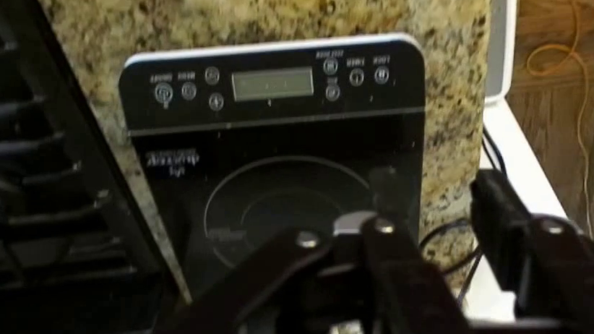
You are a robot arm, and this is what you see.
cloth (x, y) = not in view
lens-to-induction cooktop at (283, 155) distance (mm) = 546
